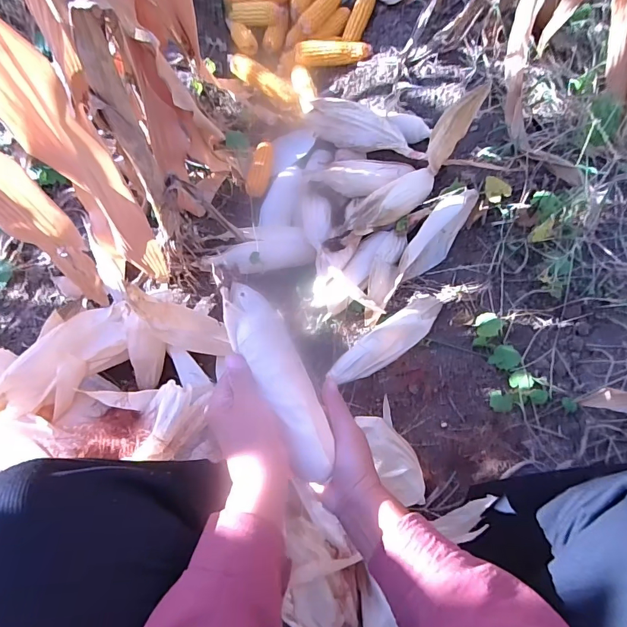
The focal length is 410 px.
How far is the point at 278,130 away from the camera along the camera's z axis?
0.974 meters

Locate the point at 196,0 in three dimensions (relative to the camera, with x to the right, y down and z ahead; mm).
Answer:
(-303, -812, 1067)

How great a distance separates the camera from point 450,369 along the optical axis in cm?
71.1

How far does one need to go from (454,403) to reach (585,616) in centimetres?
39.9

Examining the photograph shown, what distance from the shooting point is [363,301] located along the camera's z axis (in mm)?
775

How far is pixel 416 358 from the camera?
733 mm

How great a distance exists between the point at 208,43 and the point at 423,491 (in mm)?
1126

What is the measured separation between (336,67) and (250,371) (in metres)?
0.919

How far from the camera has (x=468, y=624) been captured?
304mm

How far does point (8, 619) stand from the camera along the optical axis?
0.925 feet

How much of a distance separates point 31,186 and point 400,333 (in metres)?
0.572

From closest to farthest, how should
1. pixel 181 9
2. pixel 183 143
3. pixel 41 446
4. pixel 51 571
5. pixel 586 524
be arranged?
1. pixel 51 571
2. pixel 586 524
3. pixel 41 446
4. pixel 183 143
5. pixel 181 9

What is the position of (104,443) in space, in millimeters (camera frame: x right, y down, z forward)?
(-287, 179, 563)

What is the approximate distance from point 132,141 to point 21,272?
0.476 metres

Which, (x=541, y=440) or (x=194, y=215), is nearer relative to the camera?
(x=541, y=440)

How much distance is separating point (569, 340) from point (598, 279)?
0.123 metres

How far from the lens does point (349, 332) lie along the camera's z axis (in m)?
0.805

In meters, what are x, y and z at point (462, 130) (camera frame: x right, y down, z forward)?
(0.247, -0.302, 0.680)

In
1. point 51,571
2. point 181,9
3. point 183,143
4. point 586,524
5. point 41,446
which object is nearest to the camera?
point 51,571

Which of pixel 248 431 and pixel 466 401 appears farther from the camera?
pixel 466 401

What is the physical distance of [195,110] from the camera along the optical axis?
0.576 m

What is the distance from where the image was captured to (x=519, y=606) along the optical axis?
12.27 inches

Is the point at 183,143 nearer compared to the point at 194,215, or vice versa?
the point at 183,143
